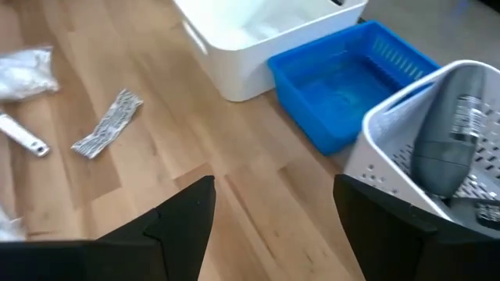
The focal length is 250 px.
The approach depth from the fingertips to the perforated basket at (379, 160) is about six centimetres.
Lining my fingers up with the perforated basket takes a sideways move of seven centimetres right.
